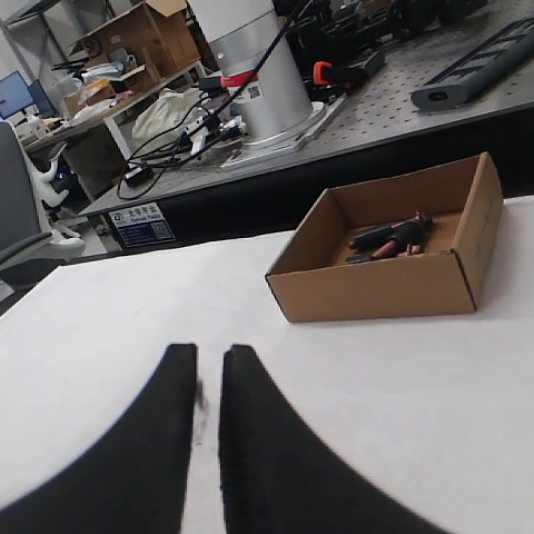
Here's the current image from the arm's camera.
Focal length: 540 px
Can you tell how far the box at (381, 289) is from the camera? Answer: 39.4 centimeters
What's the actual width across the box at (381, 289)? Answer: 18.4 centimeters
